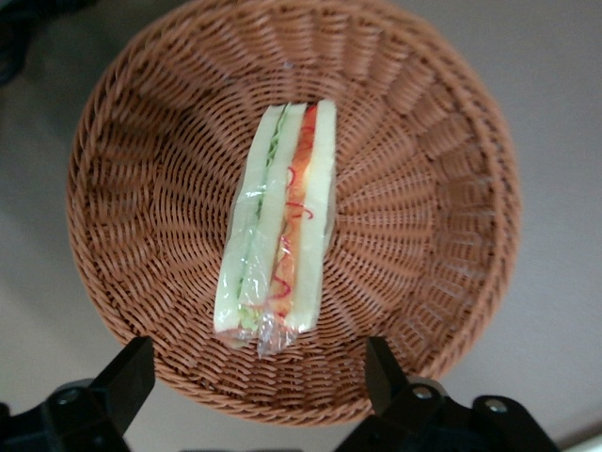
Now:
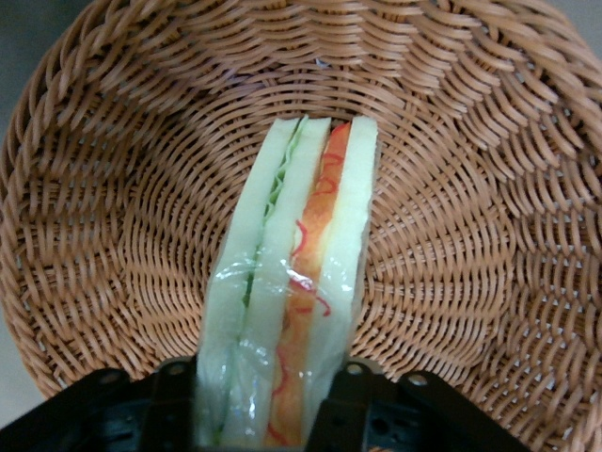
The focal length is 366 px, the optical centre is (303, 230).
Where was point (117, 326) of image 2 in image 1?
[152, 273]
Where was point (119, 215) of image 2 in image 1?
[150, 187]
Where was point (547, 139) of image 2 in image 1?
[436, 100]
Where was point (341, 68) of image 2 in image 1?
[301, 67]
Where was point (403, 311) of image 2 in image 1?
[362, 234]
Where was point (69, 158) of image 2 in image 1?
[117, 144]
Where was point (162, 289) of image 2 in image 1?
[185, 241]
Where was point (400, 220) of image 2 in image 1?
[352, 168]
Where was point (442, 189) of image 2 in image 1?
[379, 144]
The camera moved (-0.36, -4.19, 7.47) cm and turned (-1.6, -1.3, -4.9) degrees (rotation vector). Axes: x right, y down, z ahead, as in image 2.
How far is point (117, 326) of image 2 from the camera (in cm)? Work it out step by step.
Same point in image 1: (152, 273)
Lens distortion: small
With the camera's turn undone = (152, 273) rotated by (1.6, 1.3, 4.9) degrees = (159, 250)
Parallax in y = 250 - 326 = -76 px
Pixels from centre = 250 - 230 = 20 px
Depth = (focal length · move down - pixels from centre · move ahead) / parallax = (366 · (-4.19) - 20 · 7.47) / (-76) = (-1533.54 - 149.4) / (-76) = -1682.94 / (-76) = 22.1 cm
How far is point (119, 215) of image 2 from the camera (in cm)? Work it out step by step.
Same point in image 1: (150, 187)
Lens distortion: small
With the camera's turn undone = (150, 187) rotated by (1.6, 1.3, 4.9) degrees = (164, 165)
Parallax in y = 165 - 215 = -50 px
Pixels from centre = 165 - 230 = -65 px
Depth = (focal length · move down - pixels from centre · move ahead) / parallax = (366 · (-4.19) - (-65) · 7.47) / (-50) = (-1533.54 - (-485.55)) / (-50) = -1047.99 / (-50) = 21.0 cm
